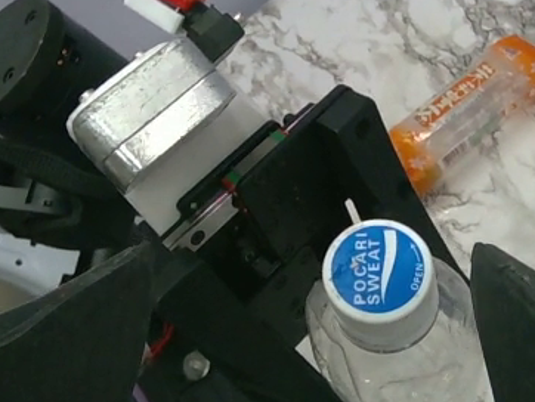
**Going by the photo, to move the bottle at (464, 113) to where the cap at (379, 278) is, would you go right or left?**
Left.

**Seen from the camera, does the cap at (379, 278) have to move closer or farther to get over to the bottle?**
Farther.

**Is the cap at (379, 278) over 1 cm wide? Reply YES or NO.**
YES.

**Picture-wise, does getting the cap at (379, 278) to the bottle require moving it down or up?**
Up.

